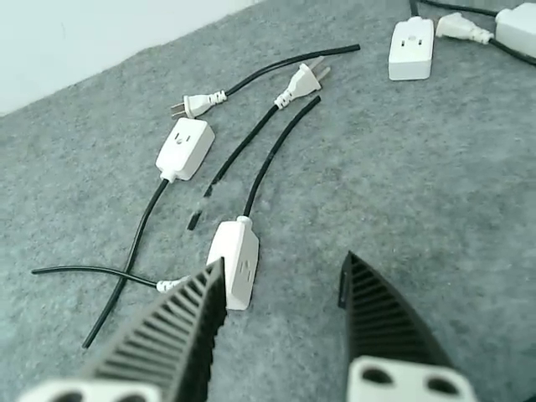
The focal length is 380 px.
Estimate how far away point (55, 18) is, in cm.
39.6
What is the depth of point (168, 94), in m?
0.38
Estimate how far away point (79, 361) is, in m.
0.25
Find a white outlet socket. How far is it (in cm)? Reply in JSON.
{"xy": [234, 261], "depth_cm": 22.0}
